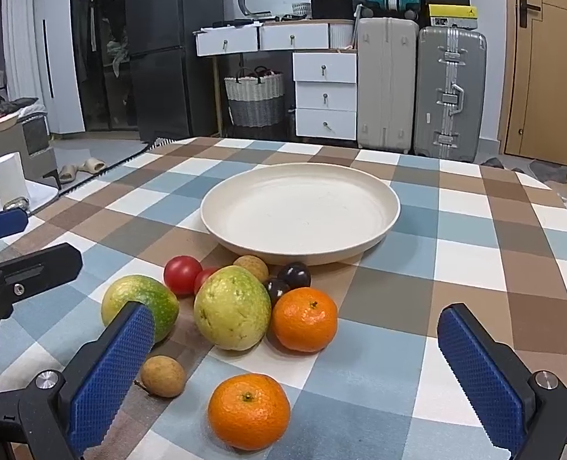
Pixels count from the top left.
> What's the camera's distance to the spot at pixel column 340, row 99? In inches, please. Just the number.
72
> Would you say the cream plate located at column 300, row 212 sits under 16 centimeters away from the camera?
nope
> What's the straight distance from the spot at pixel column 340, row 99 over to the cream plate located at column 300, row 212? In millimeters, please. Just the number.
1661
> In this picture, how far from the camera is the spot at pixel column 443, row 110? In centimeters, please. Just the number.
160
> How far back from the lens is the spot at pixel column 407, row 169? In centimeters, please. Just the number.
47
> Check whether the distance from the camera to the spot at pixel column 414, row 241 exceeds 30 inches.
nope
